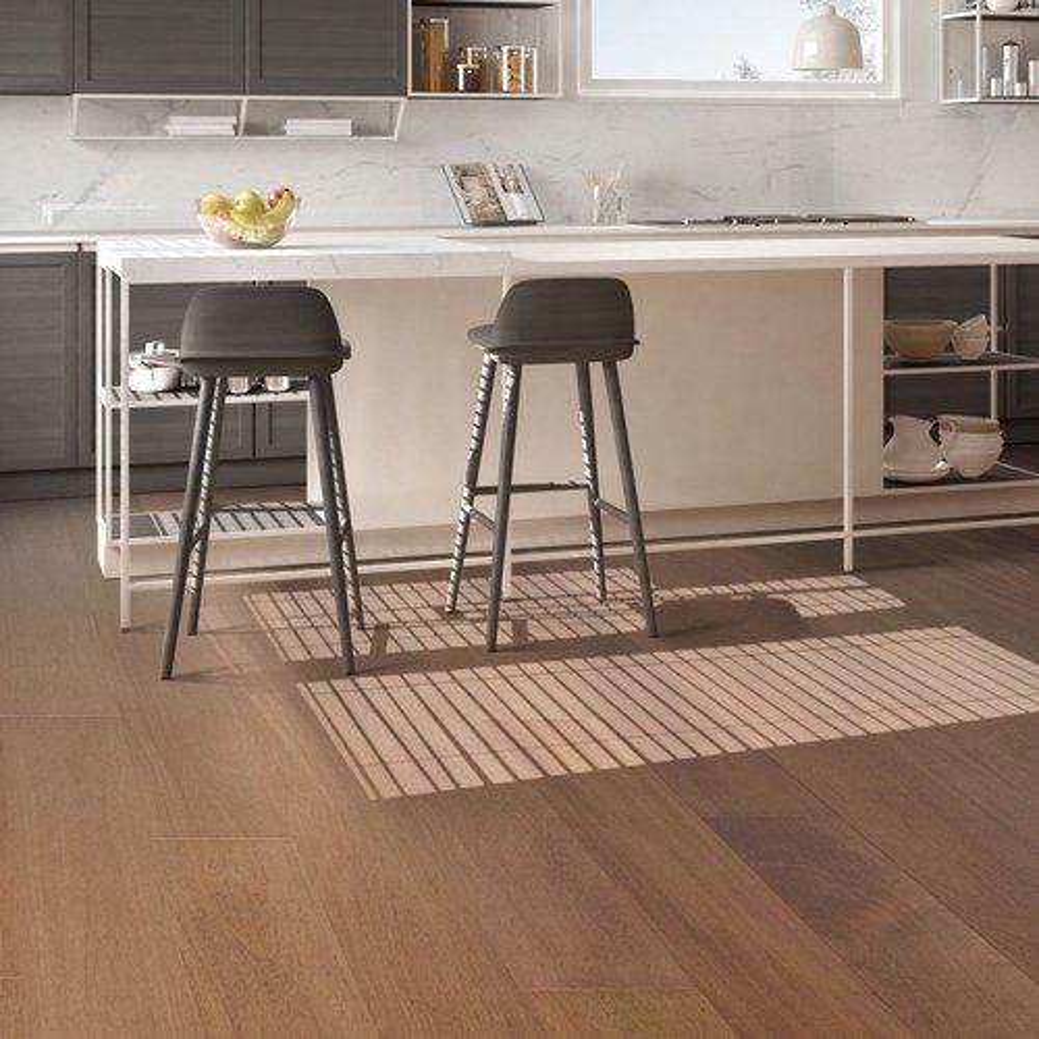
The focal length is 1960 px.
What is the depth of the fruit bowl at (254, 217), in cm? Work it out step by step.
Opposite edges: (198, 217), (297, 210)
Real size ≈ 24.4 cm
Size in pixels = √((297 - 198)² + (217 - 210)²) = 99 px
Depth = focal length · real size / size in pixels = 1960 · 24.4 / 99 = 483.1 cm
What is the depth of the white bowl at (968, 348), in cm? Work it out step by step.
Opposite edges: (951, 346), (988, 346)
Real size ≈ 11.2 cm
Size in pixels = 988 - 951 = 37 px
Depth = focal length · real size / size in pixels = 1960 · 11.2 / 37 = 593.3 cm
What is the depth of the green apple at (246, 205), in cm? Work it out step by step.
Opposite edges: (232, 205), (265, 205)
Real size ≈ 8.2 cm
Size in pixels = 265 - 232 = 33 px
Depth = focal length · real size / size in pixels = 1960 · 8.2 / 33 = 487.0 cm
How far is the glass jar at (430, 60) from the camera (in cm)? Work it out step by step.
Opposite edges: (432, 17), (432, 93)
Real size ≈ 27.6 cm
Size in pixels = 93 - 17 = 76 px
Depth = focal length · real size / size in pixels = 1960 · 27.6 / 76 = 711.8 cm
